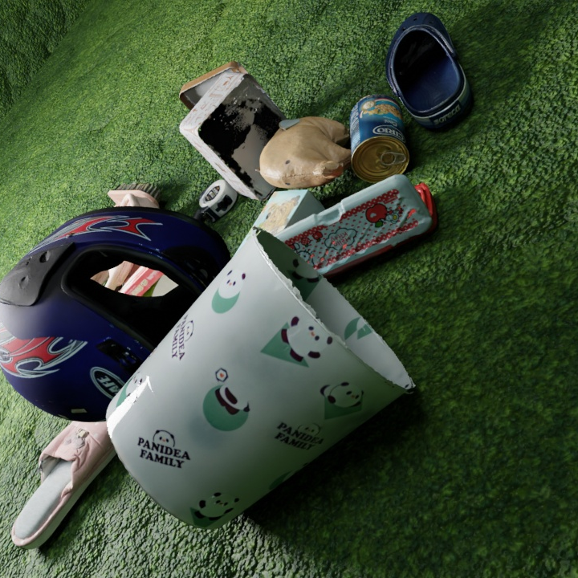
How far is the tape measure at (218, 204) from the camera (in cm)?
127.5
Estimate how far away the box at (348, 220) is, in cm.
92.1
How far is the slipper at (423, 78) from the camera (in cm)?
105.1
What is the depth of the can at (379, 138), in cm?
101.8
